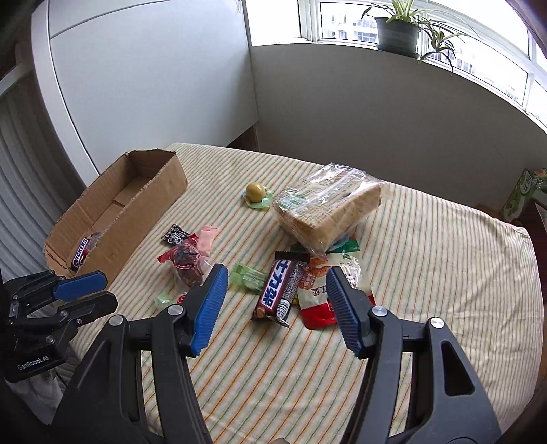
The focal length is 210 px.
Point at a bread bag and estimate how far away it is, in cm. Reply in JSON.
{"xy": [325, 208], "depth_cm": 19.5}
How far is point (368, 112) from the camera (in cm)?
57.4
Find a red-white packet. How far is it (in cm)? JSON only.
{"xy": [316, 301], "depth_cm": 17.7}
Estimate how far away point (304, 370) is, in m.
0.142
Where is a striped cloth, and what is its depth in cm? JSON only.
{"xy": [427, 256], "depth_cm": 19.8}
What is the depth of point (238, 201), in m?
0.288
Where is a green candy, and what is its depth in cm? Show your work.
Location: (247, 277)
Edges: (243, 289), (251, 267)
Size in the image = √((251 − 243)² + (289 − 267)²) = 23 px
Actual size ≈ 2.4 cm
Distance from the camera = focal length × actual size ÷ size in the image = 210 × 2.4 ÷ 23 = 21.9 cm
